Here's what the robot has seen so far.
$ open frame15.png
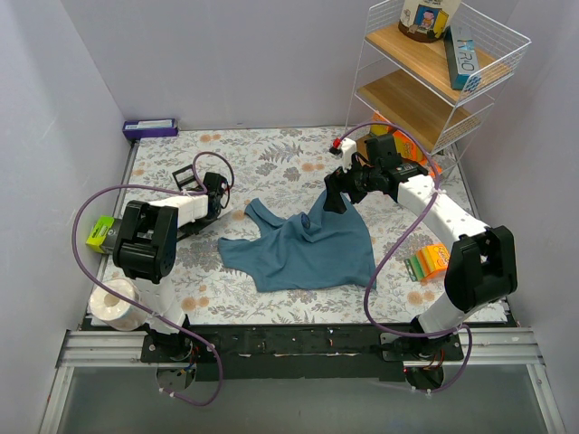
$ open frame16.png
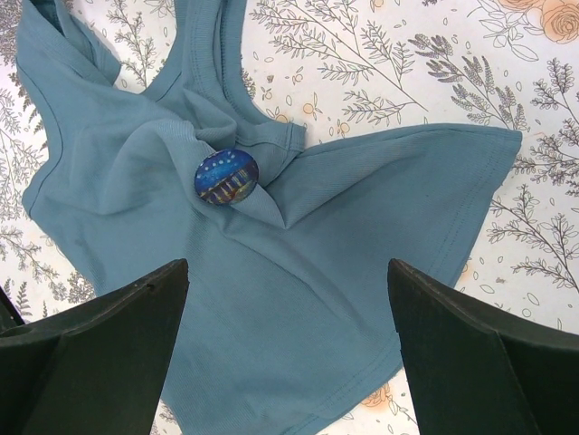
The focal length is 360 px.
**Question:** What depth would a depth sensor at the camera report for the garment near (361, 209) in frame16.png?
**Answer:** 28.2 cm

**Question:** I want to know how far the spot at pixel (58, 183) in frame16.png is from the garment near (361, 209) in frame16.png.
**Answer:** 27.1 cm

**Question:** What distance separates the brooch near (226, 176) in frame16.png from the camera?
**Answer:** 23.4 cm

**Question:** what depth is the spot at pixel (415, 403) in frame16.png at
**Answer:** 11.5 cm

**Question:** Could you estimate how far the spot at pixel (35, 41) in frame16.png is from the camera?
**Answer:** 30.4 cm

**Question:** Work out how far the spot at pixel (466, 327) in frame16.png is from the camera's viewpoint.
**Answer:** 8.2 cm

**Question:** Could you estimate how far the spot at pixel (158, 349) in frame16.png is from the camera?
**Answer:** 11.6 cm

